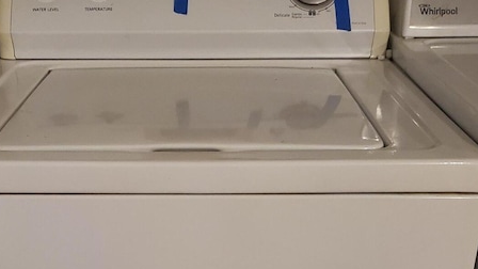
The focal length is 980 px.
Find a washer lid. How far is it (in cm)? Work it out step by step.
Position in the image: (189, 111)
Edge pixels: (3, 127), (362, 111)
Span in pixels = √((362 − 3)² + (127 − 111)²) = 359 px
True span ≈ 50.1 cm
Distance from the camera = focal length × true span / span in pixels = 980 × 50.1 / 359 = 136.8 cm
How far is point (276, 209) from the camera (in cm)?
121.9
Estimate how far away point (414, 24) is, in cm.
161.5
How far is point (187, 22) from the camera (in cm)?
161.6
